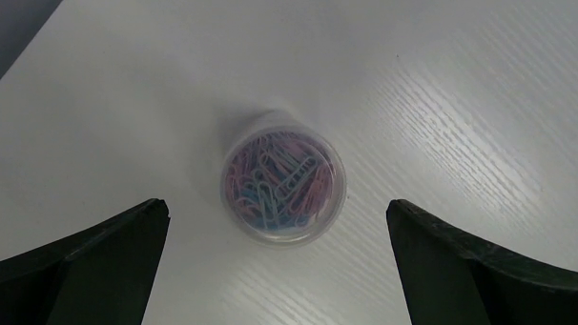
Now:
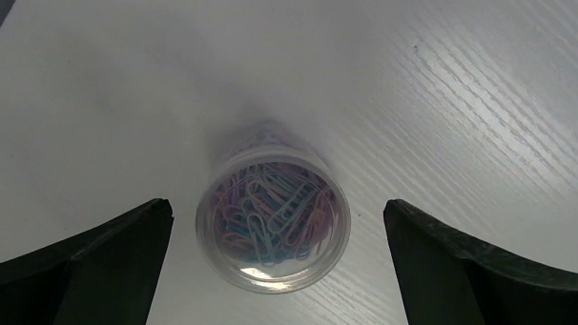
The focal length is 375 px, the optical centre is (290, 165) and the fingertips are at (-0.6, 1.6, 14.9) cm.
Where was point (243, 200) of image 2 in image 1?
[254, 171]
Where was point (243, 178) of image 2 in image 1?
[255, 151]
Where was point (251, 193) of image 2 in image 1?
[262, 164]
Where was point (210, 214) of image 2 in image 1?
[226, 183]
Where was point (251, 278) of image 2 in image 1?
[260, 235]
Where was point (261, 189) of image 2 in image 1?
[270, 162]
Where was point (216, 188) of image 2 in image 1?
[232, 159]
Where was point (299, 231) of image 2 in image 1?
[301, 200]
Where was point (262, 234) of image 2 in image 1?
[269, 201]
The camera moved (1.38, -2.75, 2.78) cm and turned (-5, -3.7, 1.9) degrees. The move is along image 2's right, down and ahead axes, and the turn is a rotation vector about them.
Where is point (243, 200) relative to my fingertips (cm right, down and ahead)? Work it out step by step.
Match in image 1: (254, 171)
Lens distortion: small
With the camera's turn undone = (254, 171) rotated by (5, 3.7, -1.9) degrees = (278, 139)
Disparity in y = 139 - 200 = -61 px
Pixels from centre = 139 - 165 = -26 px
Depth = (focal length * move down - pixels from centre * move ahead) / disparity = (375 * (-2.75) - (-26) * 2.78) / (-61) = (-1031.25 - (-72.28)) / (-61) = -958.97 / (-61) = 15.7 cm
Right of the camera = (x - centre x) * depth / focal length = (243 - 290) * 15.7 / 375 = -2.0 cm
Down from the camera = (y - centre y) * depth / focal length = (200 - 165) * 15.7 / 375 = 1.5 cm
From the fingertips = (right, down, depth) - fingertips = (-2.0, 1.5, 15.7) - (-0.6, 1.6, 14.9) = (-1.4, -0.1, 0.8) cm
If I closed now, would that point be between the fingertips? maybe
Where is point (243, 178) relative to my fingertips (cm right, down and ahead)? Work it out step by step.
Match in image 1: (255, 151)
Lens distortion: small
With the camera's turn undone = (255, 151) rotated by (5, 3.7, -1.9) degrees = (278, 119)
Disparity in y = 119 - 178 = -59 px
Pixels from centre = 119 - 165 = -46 px
Depth = (focal length * move down - pixels from centre * move ahead) / disparity = (375 * (-2.75) - (-46) * 2.78) / (-59) = (-1031.25 - (-127.88)) / (-59) = -903.37 / (-59) = 15.3 cm
Right of the camera = (x - centre x) * depth / focal length = (243 - 290) * 15.3 / 375 = -1.9 cm
Down from the camera = (y - centre y) * depth / focal length = (178 - 165) * 15.3 / 375 = 0.5 cm
From the fingertips = (right, down, depth) - fingertips = (-1.9, 0.5, 15.3) - (-0.6, 1.6, 14.9) = (-1.3, -1.1, 0.4) cm
If I closed now, would that point be between the fingertips? maybe
